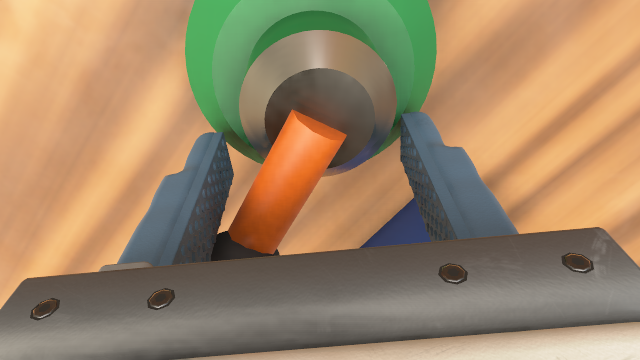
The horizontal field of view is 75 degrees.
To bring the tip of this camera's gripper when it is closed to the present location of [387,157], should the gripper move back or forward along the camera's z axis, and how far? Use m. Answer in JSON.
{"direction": "forward", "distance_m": 0.077}

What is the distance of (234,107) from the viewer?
15.3cm

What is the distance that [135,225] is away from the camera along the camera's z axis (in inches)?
10.11

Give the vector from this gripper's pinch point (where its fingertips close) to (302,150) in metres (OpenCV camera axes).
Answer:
(-0.003, 0.006, -0.048)

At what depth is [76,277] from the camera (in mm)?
79

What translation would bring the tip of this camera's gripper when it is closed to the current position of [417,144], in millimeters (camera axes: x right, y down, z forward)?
(34, 2, -28)

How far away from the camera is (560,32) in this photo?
207mm

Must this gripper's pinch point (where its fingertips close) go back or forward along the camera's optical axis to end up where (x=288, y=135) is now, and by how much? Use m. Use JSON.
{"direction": "back", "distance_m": 0.047}

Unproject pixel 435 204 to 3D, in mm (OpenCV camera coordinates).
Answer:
(32, 7, 115)

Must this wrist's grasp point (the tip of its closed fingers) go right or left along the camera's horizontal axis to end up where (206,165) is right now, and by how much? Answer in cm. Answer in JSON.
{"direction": "left", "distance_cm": 3.5}

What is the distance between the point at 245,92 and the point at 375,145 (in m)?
0.04

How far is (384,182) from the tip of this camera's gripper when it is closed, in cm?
9.7

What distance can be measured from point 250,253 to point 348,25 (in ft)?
0.25

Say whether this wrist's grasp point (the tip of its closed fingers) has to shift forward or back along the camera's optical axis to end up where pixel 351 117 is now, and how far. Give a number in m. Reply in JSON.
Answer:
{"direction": "back", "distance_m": 0.043}

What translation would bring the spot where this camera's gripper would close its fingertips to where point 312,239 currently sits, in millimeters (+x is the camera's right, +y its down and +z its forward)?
(-3, 53, 108)

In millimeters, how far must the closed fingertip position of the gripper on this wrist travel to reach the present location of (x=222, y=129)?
37

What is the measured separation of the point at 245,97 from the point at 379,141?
0.04 meters

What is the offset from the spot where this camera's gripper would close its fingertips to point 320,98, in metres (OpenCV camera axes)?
(0.002, -0.009, -0.047)

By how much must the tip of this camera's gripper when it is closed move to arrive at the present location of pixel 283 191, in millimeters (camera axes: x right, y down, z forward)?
(-8, 17, -41)

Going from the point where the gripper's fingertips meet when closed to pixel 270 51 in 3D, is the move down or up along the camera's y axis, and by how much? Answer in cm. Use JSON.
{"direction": "up", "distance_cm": 2.2}
